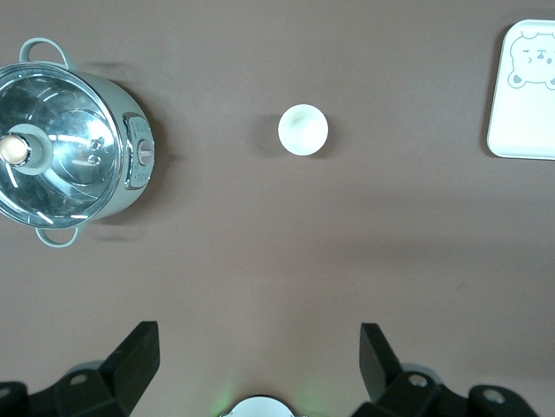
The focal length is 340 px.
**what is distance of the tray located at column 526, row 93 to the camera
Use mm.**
The tray located at column 526, row 93 sits 579 millimetres from the camera.

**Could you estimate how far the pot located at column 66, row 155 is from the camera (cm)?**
Along the camera's viewing axis, the pot located at column 66, row 155 is 57.7 centimetres out.

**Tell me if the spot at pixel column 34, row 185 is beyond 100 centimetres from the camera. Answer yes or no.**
no

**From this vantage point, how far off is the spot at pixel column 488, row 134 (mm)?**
The distance from the camera to the spot at pixel column 488, row 134 is 588 millimetres.

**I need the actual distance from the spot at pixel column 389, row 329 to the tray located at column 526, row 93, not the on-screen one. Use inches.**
Measured in 3D, the distance from the spot at pixel column 389, row 329 to the tray located at column 526, row 93 is 19.3 inches.

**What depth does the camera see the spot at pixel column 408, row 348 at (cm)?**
The range from the camera to the spot at pixel column 408, row 348 is 67.7 centimetres.

